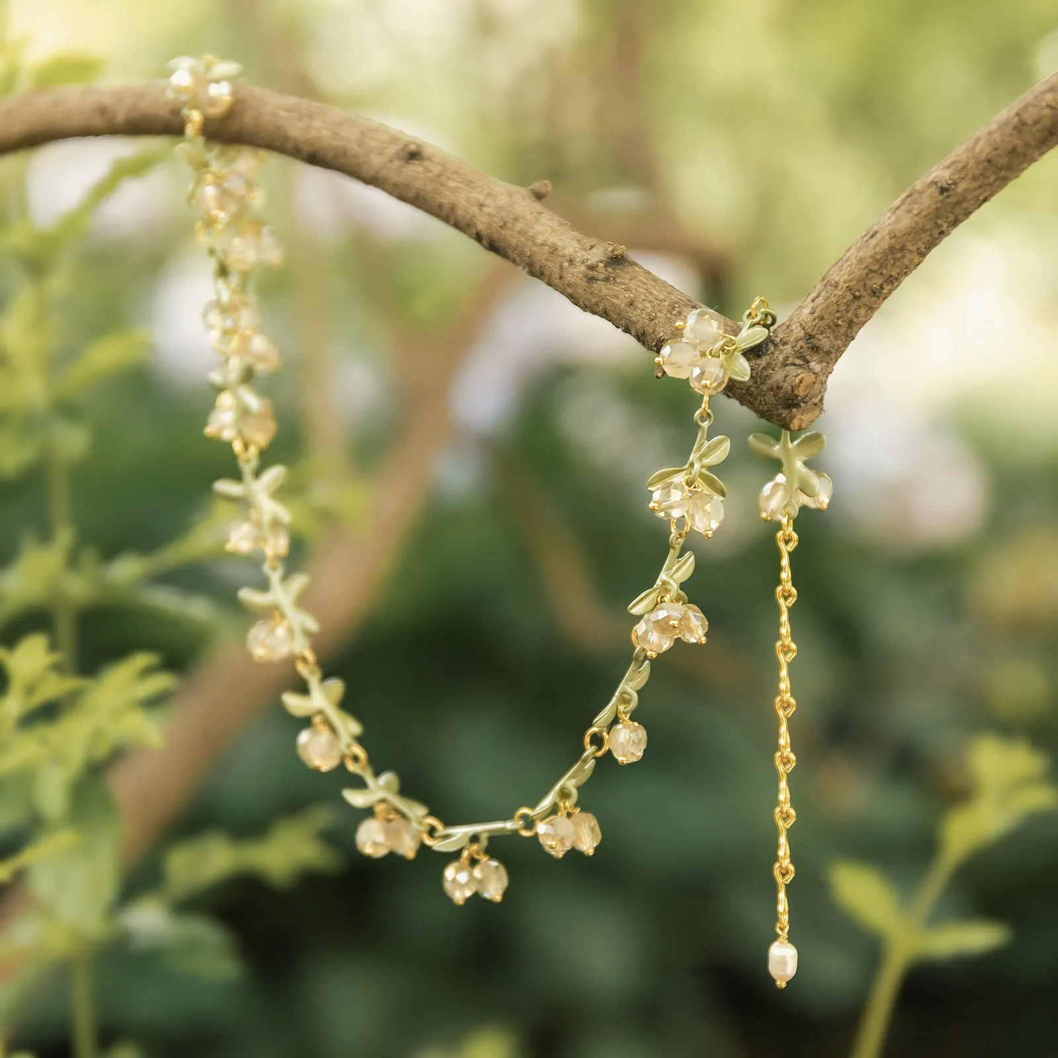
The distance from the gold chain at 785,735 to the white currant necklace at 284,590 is 3.6in.
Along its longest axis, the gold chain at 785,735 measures 3.1in.
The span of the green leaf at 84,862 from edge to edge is 0.6in.
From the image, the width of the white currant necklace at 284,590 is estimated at 4.2in.
